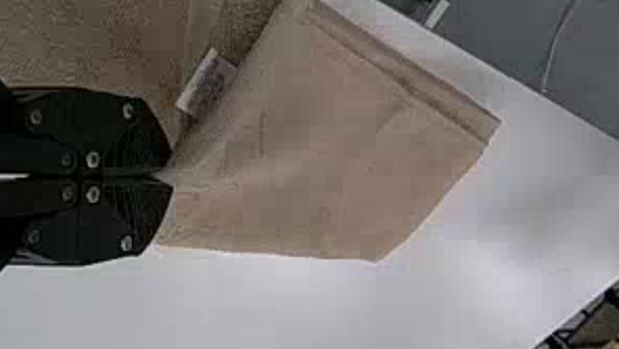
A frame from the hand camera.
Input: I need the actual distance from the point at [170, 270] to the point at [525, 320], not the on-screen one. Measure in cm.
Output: 61.0 centimetres.
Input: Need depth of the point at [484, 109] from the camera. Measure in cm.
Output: 38.7 centimetres.
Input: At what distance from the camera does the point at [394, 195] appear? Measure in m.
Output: 0.425 metres.
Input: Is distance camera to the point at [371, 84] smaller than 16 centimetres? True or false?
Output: False.
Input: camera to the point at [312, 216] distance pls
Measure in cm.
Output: 40.6 centimetres.
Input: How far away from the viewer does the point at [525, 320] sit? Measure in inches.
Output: 29.5 inches.
